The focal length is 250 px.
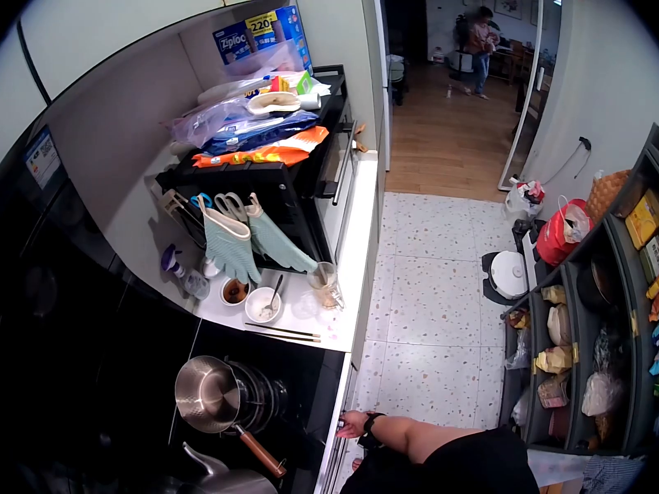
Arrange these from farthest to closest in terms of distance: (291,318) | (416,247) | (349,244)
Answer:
1. (416,247)
2. (349,244)
3. (291,318)

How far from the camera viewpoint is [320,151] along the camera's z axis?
1.986 ft

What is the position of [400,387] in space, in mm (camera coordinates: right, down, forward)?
(426, 841, 1311)

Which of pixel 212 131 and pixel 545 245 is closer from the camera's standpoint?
pixel 212 131

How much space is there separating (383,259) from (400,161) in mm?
1219

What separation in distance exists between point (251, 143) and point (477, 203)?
6.802 ft

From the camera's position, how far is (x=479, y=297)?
151.3cm

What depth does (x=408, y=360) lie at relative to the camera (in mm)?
1391

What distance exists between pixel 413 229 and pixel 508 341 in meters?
1.101

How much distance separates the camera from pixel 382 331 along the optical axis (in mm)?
1506

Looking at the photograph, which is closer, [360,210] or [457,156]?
[360,210]

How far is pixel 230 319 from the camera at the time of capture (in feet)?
2.563

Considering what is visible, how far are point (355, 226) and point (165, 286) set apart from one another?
2.321 feet

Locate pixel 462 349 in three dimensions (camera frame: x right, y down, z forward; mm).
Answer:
(852, 654, 1362)

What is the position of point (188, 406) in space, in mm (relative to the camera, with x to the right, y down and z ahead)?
(-385, 436, 509)

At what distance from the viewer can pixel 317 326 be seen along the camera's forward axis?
728mm

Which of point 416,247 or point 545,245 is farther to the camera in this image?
point 416,247

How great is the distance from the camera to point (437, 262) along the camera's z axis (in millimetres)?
1692

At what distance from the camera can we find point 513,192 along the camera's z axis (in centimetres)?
158.5

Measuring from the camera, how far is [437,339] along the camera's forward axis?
4.608ft

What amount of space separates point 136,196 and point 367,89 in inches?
35.17

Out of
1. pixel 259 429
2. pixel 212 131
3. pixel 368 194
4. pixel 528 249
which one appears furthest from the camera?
pixel 528 249

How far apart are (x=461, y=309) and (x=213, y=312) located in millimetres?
1460
